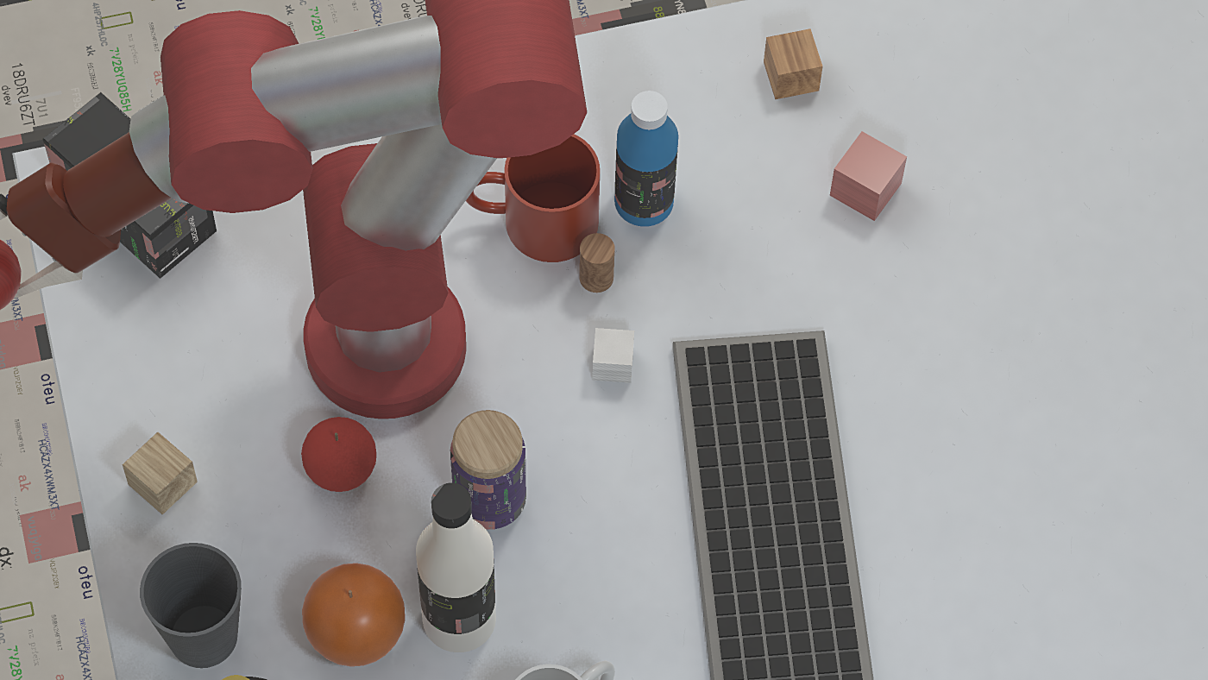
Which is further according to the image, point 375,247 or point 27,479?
point 27,479

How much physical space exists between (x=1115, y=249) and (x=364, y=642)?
2.463 feet

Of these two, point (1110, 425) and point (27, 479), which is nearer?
point (1110, 425)

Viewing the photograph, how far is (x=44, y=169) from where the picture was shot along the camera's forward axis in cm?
228.2

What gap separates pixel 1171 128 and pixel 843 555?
1.721ft

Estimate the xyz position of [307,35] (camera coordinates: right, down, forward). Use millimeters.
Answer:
(-358, -367, 3615)

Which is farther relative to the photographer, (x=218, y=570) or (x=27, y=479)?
(x=27, y=479)

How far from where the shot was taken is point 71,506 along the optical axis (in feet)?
10.91

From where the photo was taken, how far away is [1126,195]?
2637 millimetres

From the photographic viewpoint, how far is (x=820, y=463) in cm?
249.3

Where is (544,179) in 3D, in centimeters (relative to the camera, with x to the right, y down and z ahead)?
(-5.2, -14.1, 262.2)

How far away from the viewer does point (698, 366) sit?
2.54 metres

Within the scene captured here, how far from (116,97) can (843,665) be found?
1499 millimetres

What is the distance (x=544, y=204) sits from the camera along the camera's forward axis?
2.62 m

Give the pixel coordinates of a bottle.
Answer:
[646, 161]

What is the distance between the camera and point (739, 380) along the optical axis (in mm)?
2527

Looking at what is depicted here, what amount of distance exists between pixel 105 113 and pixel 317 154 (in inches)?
7.53

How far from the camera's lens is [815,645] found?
2418mm
